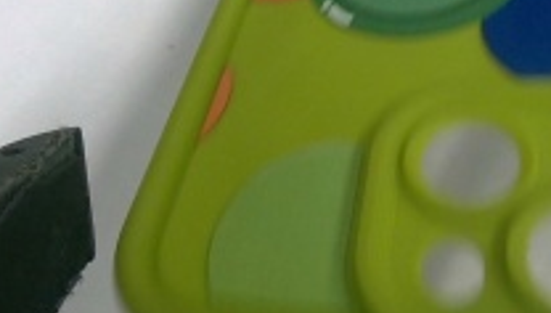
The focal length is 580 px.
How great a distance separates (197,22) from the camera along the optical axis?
0.19 meters

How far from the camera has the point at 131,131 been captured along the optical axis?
177mm

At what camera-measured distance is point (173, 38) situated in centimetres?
18.8

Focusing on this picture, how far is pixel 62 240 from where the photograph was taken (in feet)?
0.27

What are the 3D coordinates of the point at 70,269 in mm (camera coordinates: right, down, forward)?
(-29, 16, 85)

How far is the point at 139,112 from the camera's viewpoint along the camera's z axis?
0.588 ft

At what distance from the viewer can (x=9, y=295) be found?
72 mm

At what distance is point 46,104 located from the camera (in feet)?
0.59

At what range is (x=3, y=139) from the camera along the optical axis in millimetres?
176

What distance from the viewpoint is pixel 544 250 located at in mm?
167

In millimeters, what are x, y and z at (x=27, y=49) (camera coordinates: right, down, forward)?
(-78, -34, 186)
